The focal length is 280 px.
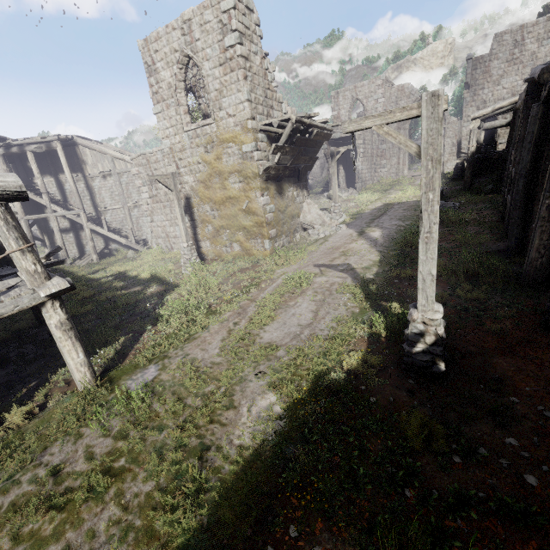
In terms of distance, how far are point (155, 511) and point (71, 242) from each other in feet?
92.1

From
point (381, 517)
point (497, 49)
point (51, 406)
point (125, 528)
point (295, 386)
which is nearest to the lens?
point (381, 517)

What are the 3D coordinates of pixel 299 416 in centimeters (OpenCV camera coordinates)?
(42, 242, 471)

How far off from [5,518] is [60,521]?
2.97 feet

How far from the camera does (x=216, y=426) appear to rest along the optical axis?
15.6ft

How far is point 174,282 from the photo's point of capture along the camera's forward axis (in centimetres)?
1398

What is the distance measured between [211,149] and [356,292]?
10573 mm

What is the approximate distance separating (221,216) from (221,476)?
12.8 metres

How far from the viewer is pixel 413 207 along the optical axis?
728 inches

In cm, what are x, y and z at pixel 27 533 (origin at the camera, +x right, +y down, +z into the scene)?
(-328, 342, 364)

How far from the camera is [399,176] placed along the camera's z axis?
104 ft

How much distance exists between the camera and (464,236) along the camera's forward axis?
11.6m

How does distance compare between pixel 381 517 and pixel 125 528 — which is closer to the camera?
pixel 381 517

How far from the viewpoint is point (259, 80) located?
13.0 meters

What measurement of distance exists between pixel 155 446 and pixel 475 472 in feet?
15.6

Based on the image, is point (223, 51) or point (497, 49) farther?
point (497, 49)

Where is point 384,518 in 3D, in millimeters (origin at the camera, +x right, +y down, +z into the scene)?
(1302, 2895, 3268)

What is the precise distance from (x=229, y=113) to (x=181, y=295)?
871 centimetres

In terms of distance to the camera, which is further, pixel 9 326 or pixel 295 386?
pixel 9 326

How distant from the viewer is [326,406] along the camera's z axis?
498 centimetres

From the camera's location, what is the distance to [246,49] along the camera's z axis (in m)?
11.9

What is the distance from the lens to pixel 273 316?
799 centimetres

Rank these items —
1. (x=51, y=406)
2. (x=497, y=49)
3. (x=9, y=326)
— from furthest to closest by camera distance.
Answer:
(x=497, y=49), (x=9, y=326), (x=51, y=406)
